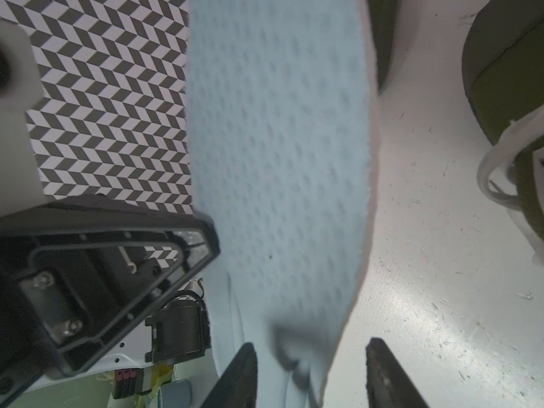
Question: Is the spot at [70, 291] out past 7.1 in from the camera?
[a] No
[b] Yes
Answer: a

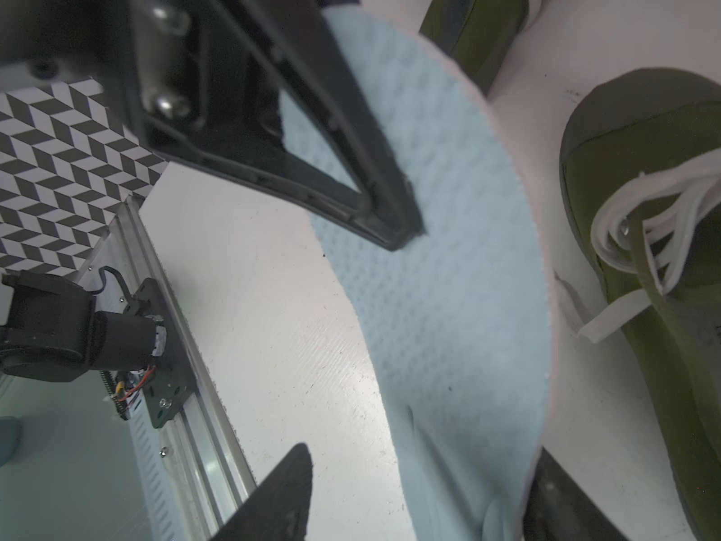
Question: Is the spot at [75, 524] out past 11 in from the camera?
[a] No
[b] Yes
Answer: b

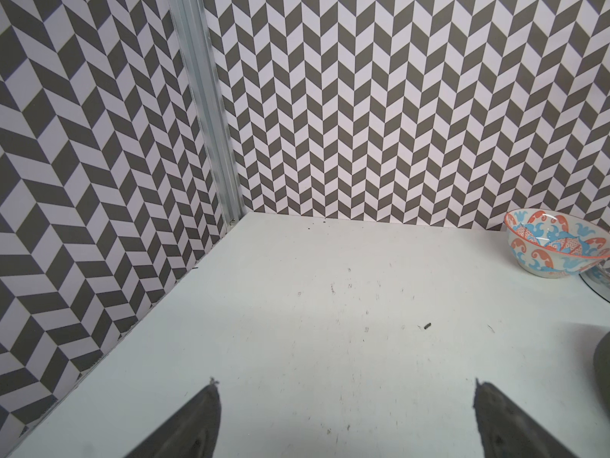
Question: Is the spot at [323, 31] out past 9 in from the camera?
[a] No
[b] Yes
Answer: b

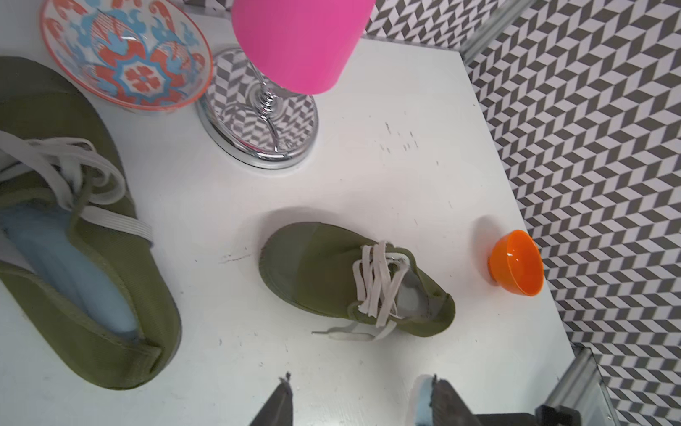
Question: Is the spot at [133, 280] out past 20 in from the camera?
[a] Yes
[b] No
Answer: b

